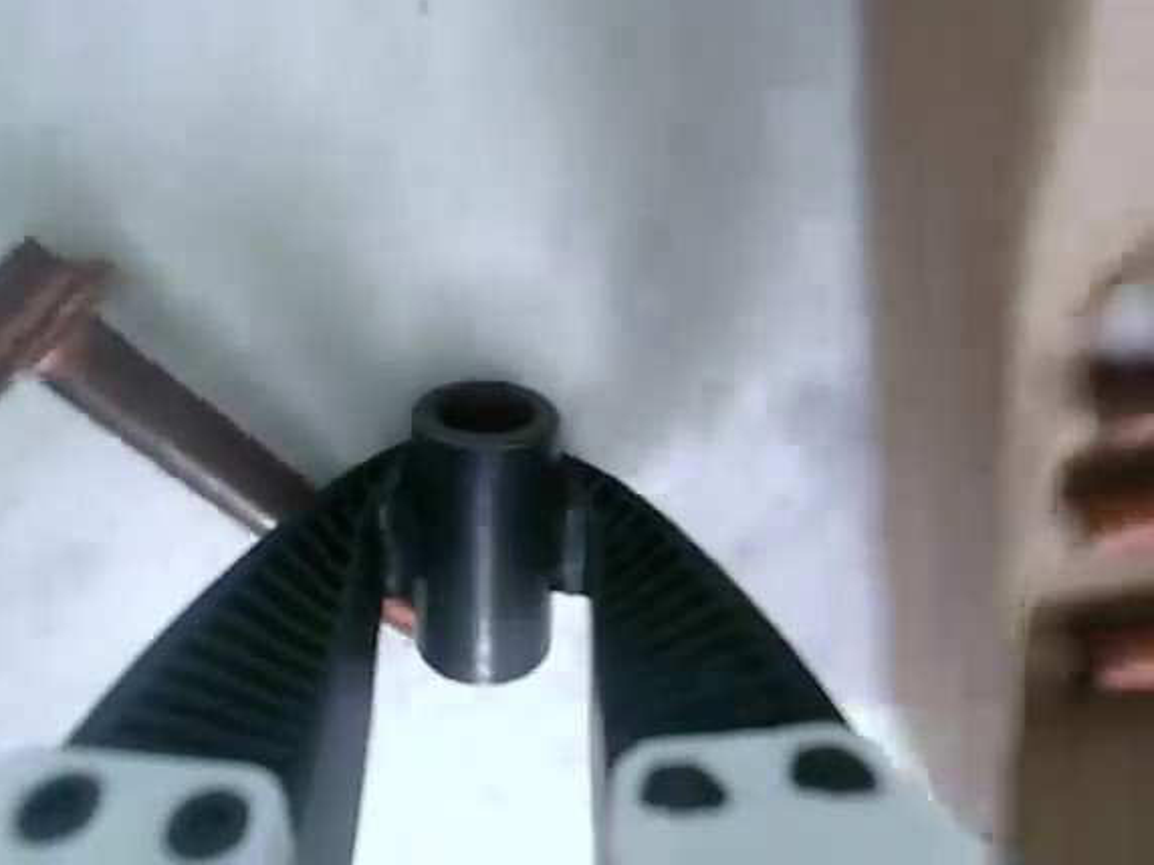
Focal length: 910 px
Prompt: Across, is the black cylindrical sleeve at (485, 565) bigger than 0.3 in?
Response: yes

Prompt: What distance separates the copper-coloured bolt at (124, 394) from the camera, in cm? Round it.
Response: Roughly 12 cm.

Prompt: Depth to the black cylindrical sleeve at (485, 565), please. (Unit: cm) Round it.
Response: Approximately 12 cm.

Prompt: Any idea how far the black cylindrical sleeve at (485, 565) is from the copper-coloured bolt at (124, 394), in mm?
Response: Close to 53 mm.

